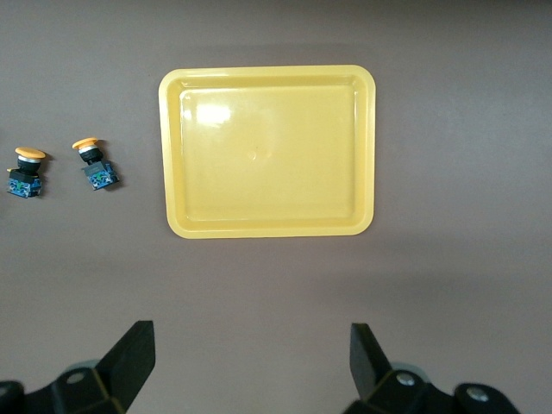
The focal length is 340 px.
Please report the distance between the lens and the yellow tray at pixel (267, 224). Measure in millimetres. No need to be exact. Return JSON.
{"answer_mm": 563}

